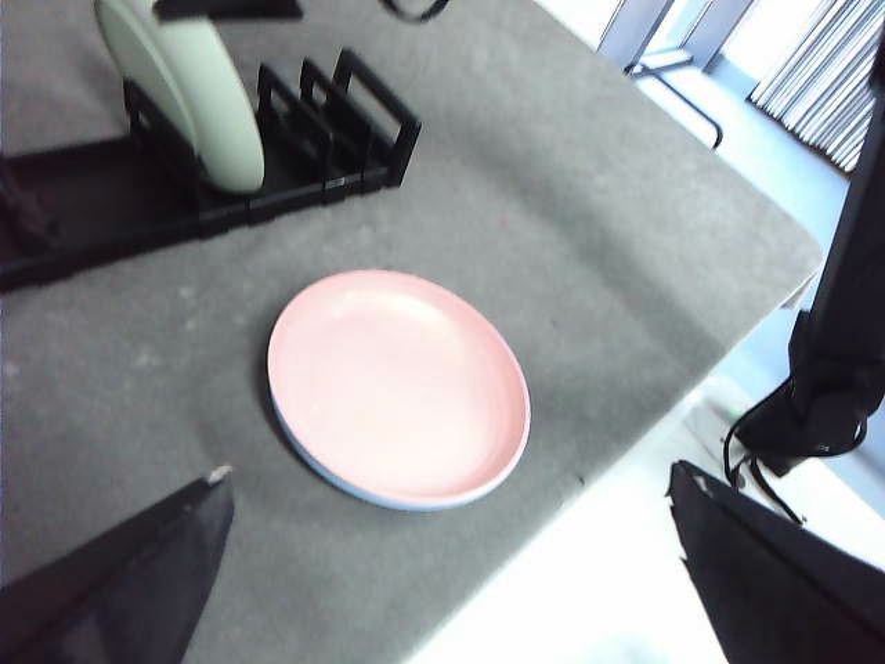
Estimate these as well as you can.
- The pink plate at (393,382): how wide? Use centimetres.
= 19.9
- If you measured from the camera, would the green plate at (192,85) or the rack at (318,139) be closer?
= green plate
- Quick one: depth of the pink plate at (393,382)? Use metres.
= 0.487
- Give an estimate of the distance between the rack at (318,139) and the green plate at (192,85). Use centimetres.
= 17.9
